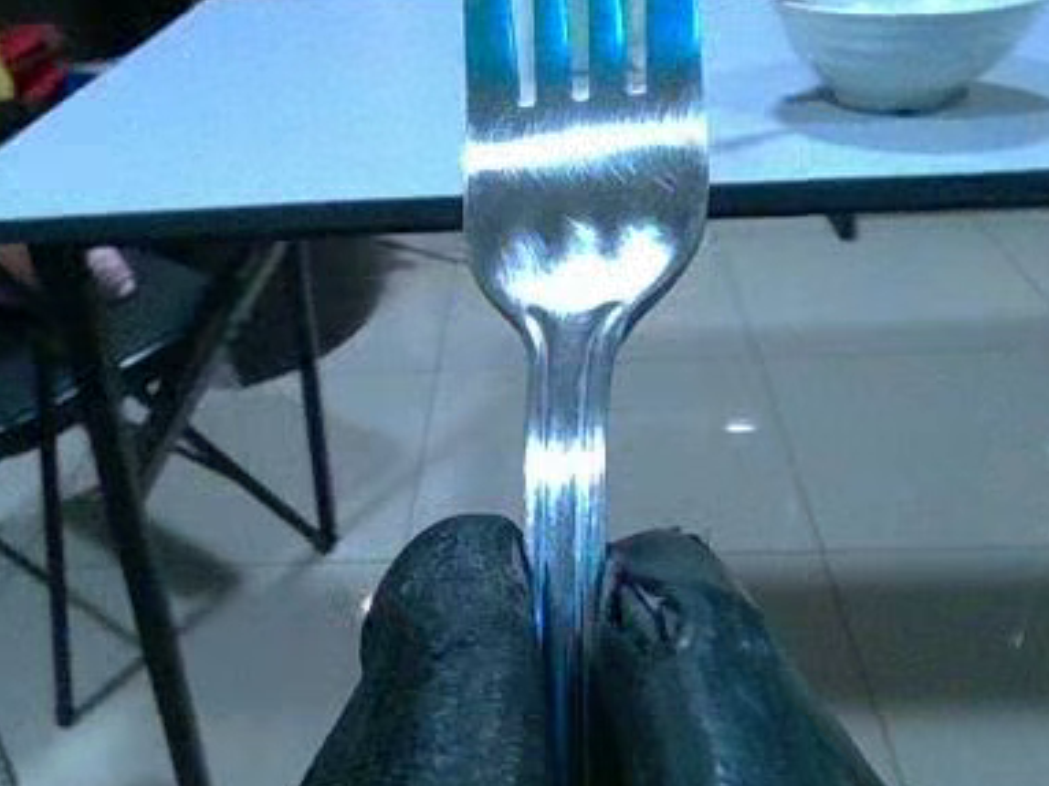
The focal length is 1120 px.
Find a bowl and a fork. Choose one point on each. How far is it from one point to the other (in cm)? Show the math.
Bowl: at (899, 36), depth: about 59.7 cm
Fork: at (582, 173), depth: about 11.4 cm
Offset across the image: about 30.5 cm
Depth offset = 59.7 - 11.4 = 48.3 cm
Straight-line distance = sqrt(offset across the image^2 + depth offset^2) = sqrt(30.5^2 + 48.3^2) = 57.1 cm
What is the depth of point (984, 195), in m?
0.56
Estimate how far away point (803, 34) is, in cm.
63.3
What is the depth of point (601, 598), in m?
0.08
